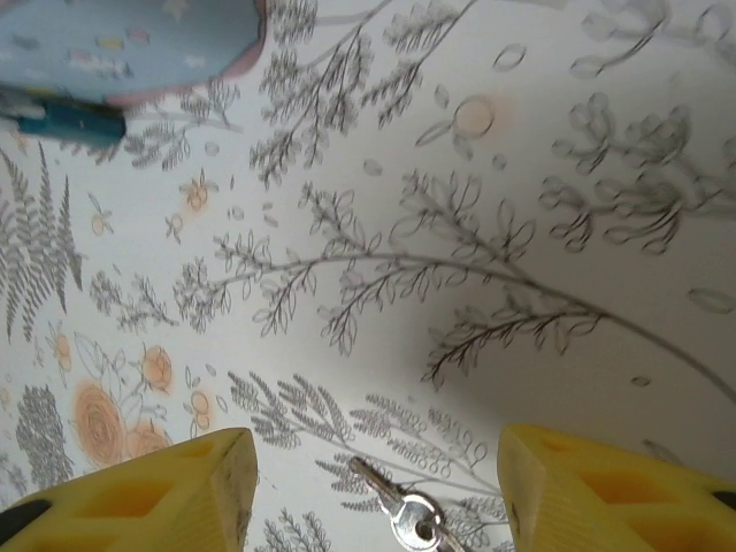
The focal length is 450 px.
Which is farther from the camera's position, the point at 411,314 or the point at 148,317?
the point at 148,317

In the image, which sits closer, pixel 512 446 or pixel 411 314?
pixel 512 446

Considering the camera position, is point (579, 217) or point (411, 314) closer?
point (579, 217)

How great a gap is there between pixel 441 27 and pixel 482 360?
7.7cm

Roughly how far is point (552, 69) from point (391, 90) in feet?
0.123

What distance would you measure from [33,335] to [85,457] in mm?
68

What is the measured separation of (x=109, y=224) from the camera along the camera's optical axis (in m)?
0.179

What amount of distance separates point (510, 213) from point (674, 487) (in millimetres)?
57

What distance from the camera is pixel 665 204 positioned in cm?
8.3

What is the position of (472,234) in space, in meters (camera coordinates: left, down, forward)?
(-0.023, -0.009, 0.103)

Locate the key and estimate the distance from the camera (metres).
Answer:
(397, 506), 0.119 metres

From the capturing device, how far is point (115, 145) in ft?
0.564

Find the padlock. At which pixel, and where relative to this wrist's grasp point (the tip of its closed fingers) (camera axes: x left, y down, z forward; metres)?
[69,121], offset (0.106, -0.089, 0.060)

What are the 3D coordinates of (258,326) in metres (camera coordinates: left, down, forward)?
(0.035, 0.016, 0.141)

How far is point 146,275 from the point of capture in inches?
6.65

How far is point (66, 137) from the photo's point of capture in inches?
6.24

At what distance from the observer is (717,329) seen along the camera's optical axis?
0.264 ft

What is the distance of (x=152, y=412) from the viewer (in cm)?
17.5

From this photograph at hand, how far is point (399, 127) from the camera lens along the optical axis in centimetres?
10.9
